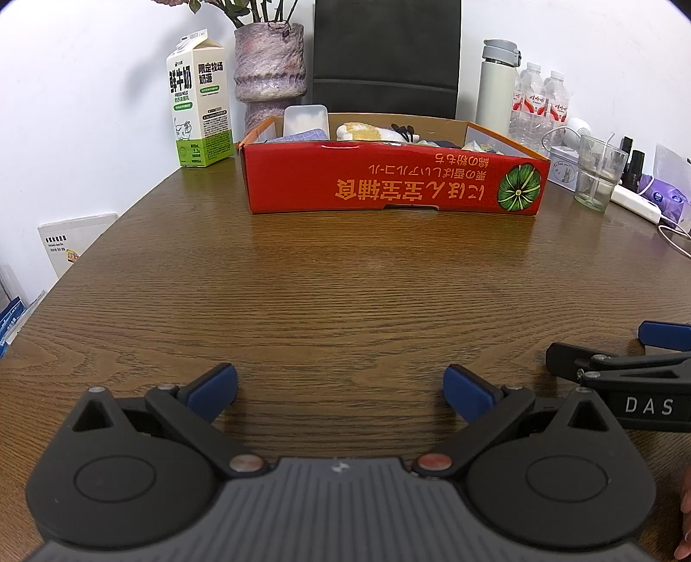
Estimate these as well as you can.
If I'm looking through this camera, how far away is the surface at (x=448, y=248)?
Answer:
25.6cm.
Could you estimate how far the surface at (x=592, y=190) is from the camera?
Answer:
36.5cm.
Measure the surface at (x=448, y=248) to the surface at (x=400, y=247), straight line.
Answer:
4.1cm.
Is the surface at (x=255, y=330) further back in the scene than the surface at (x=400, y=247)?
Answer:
No.
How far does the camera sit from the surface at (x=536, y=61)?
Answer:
47.5cm.
